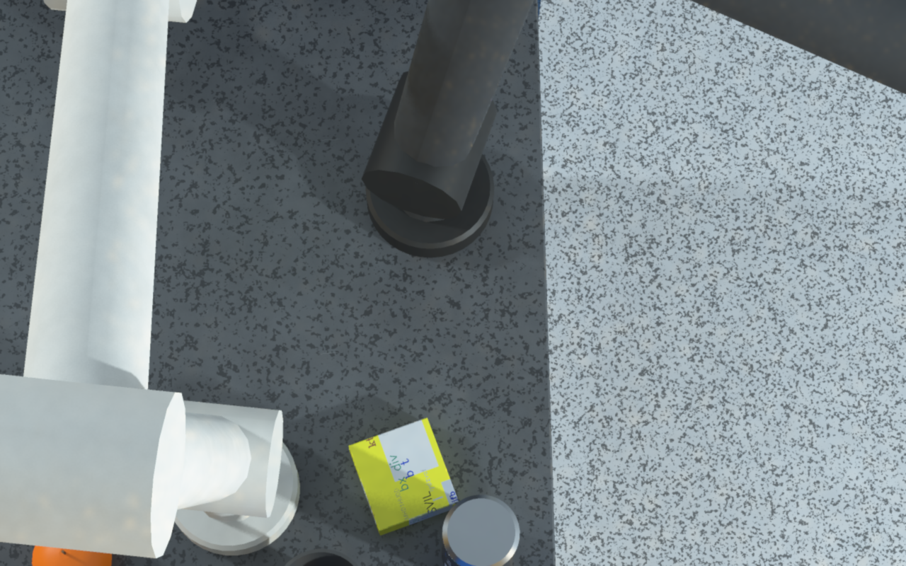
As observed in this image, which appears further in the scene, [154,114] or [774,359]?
[774,359]

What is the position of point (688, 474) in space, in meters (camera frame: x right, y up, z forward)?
(0.309, -0.251, 2.284)

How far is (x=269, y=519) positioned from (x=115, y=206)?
0.58 metres

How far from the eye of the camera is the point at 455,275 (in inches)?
65.97

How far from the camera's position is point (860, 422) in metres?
2.31

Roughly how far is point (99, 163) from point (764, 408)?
1.42 m

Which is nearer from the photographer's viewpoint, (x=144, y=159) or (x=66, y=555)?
(x=144, y=159)

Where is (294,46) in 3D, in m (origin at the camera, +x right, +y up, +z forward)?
(-0.159, 0.238, 1.747)

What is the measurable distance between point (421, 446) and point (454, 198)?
0.779ft

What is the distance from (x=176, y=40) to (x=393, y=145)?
341mm

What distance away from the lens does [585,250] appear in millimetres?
2377

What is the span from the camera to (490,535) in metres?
1.48

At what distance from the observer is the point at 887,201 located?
7.887 ft

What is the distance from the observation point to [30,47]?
1.74 metres

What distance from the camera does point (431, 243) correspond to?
5.408ft

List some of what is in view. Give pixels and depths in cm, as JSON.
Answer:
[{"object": "can", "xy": [480, 533], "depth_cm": 147.8}]

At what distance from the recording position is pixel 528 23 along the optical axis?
175.8 cm

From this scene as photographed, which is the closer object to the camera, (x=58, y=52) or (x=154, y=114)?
(x=154, y=114)
